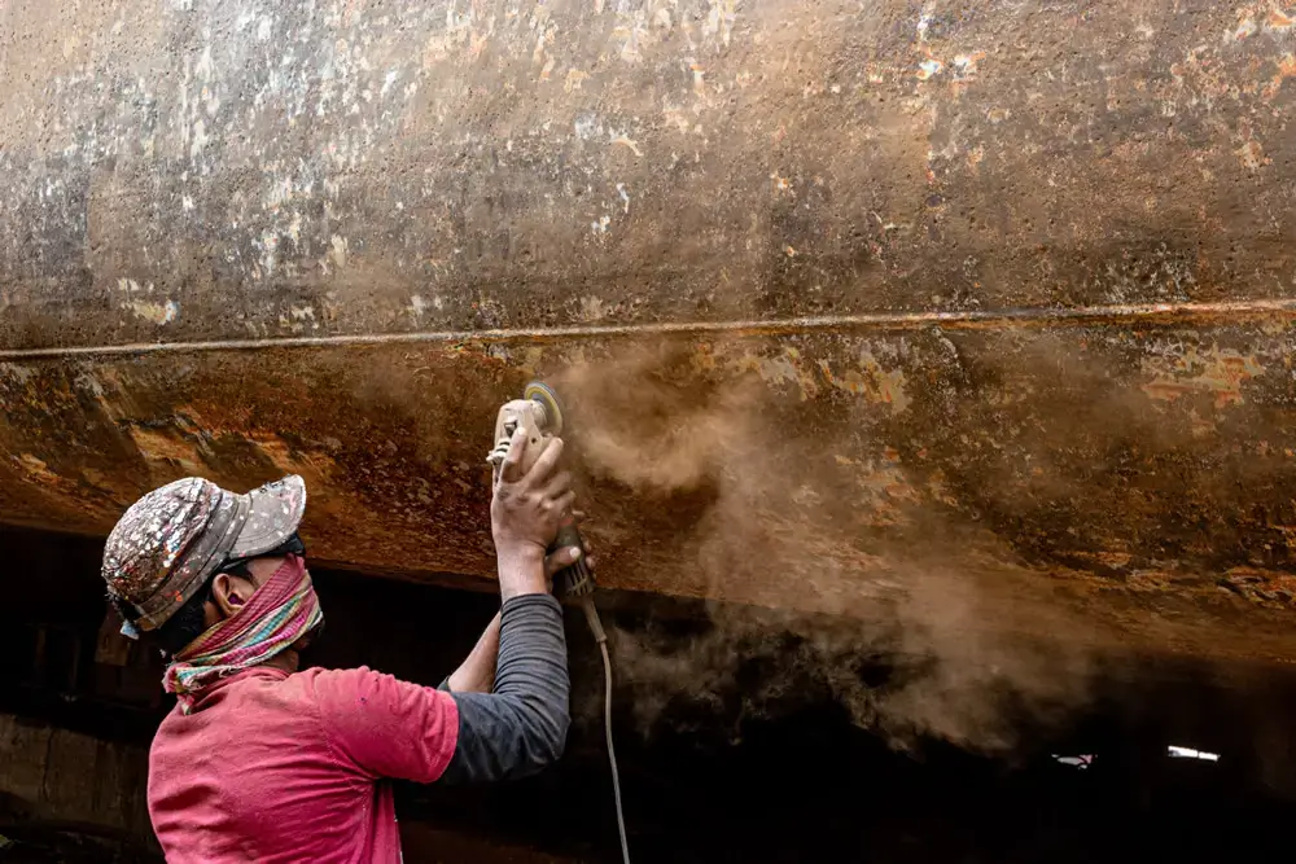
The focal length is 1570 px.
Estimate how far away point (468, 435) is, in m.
2.071
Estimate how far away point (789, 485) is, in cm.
192.7
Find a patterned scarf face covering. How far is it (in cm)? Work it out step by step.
Position in the image: (248, 634)
Endpoints: (167, 692), (311, 586)
Size in pixels = √((311 - 167)² + (692 - 586)²) = 179 px
True size ≈ 21.0 cm
Distance from the camera = focal length × true size / size in pixels = 1570 × 21.0 / 179 = 184.2 cm
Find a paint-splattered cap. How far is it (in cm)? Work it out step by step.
Position in the image: (192, 543)
Endpoints: (109, 587), (303, 483)
Size in pixels = √((303 - 109)² + (587 - 483)²) = 220 px
True size ≈ 25.5 cm
Distance from the camera = focal length × true size / size in pixels = 1570 × 25.5 / 220 = 182.0 cm
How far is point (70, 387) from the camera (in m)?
2.382
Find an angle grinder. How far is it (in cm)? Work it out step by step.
Position in the image: (538, 441)
Endpoints: (522, 391), (600, 640)
Size in pixels = √((600 - 522)² + (640 - 391)²) = 261 px
True size ≈ 32.3 cm
Distance from the camera = focal length × true size / size in pixels = 1570 × 32.3 / 261 = 194.3 cm
